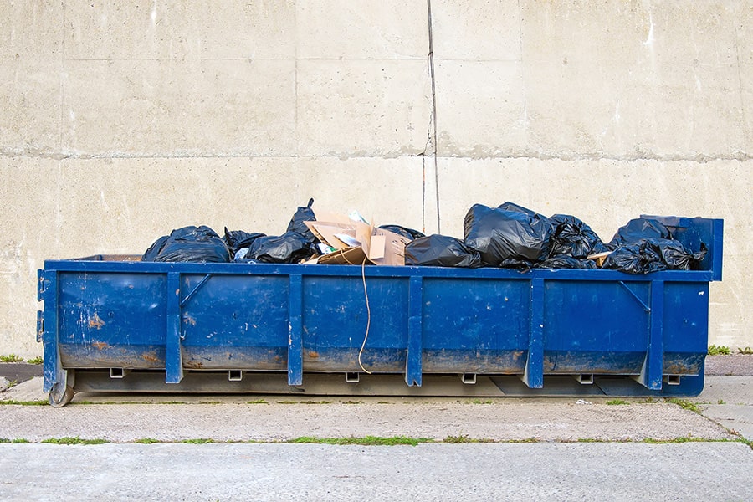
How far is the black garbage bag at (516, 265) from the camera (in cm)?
582.8
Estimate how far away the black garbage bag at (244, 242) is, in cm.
700.4
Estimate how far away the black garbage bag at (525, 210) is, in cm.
643.8
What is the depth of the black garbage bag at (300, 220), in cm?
664.1
